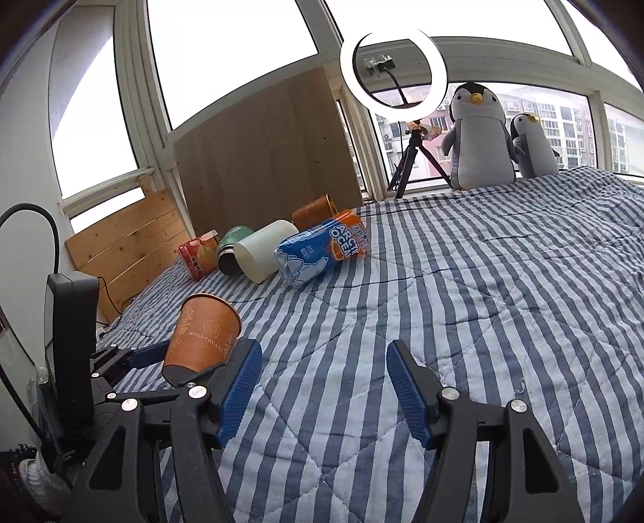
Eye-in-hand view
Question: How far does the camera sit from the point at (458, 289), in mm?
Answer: Depth: 226 millimetres.

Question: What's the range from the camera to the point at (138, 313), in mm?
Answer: I'd estimate 445 millimetres.

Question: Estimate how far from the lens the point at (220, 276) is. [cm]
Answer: 46.8 centimetres.

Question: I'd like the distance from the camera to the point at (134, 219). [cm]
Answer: It's roughly 61.7 centimetres from the lens.

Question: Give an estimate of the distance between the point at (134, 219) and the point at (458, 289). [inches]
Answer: Just about 34.1 inches.

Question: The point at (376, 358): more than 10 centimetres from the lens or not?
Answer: Yes

